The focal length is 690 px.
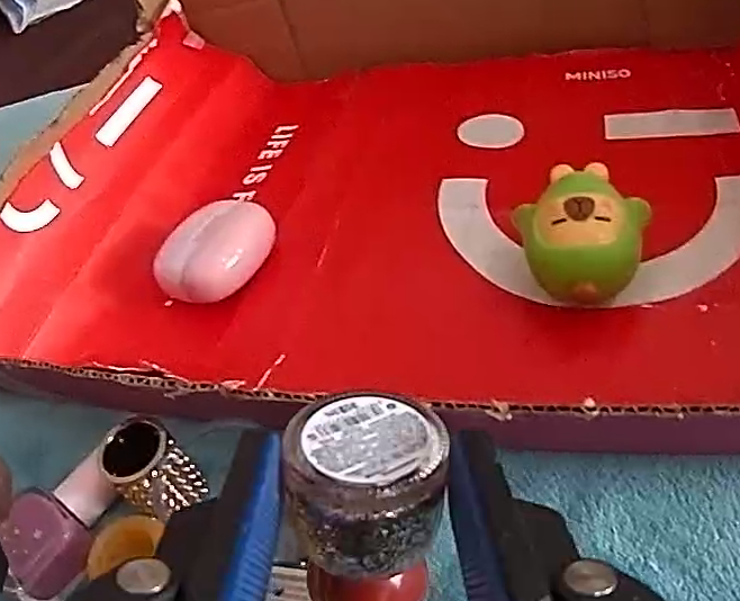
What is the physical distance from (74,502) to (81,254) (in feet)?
0.451

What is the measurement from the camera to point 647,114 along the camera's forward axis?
1.006 ft

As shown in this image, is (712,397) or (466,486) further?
(712,397)

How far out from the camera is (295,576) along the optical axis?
0.169 metres

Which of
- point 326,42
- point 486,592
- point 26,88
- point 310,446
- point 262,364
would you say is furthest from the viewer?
point 26,88

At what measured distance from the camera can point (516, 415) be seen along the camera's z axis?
6.42 inches

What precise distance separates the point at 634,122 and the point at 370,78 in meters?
0.162

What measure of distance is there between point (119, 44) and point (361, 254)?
4.024ft

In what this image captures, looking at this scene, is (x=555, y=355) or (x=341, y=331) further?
(x=341, y=331)

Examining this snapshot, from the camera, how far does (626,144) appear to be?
0.970 ft

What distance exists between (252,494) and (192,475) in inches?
4.63

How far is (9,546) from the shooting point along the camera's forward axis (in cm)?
19.6

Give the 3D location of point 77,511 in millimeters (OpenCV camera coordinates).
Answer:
(-97, 71, 208)

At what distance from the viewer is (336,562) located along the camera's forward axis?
119mm

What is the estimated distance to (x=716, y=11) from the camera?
0.313 m

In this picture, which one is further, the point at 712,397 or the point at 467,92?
the point at 467,92

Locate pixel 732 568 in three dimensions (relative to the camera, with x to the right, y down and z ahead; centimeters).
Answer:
(9.6, 7.2, 15.4)

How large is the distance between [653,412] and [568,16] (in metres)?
0.270

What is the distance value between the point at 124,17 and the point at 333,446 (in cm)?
141.1

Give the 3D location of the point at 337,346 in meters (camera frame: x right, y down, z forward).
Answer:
(-0.011, 0.016, 0.246)

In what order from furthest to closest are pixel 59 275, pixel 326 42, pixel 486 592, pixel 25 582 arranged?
pixel 326 42 → pixel 59 275 → pixel 25 582 → pixel 486 592

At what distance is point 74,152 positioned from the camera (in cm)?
33.1

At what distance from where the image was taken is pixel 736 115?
0.286 m
